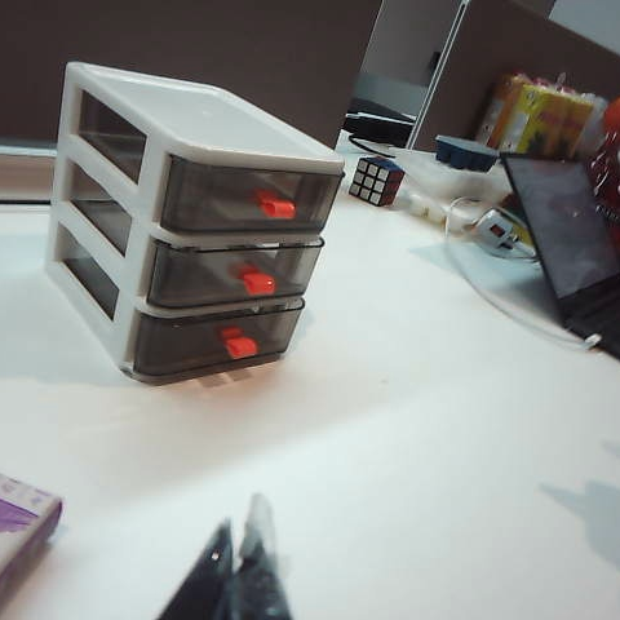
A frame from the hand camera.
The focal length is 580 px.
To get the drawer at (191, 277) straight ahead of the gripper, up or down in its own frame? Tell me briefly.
You'd move down.
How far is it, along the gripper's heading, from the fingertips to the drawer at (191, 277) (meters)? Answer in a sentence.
Along the gripper's pointing direction, the drawer at (191, 277) lies ahead of the fingertips by 0.254 meters.
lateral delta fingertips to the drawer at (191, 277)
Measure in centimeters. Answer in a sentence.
The TCP must translate sideways to align with the drawer at (191, 277), by 5.6 centimeters left.
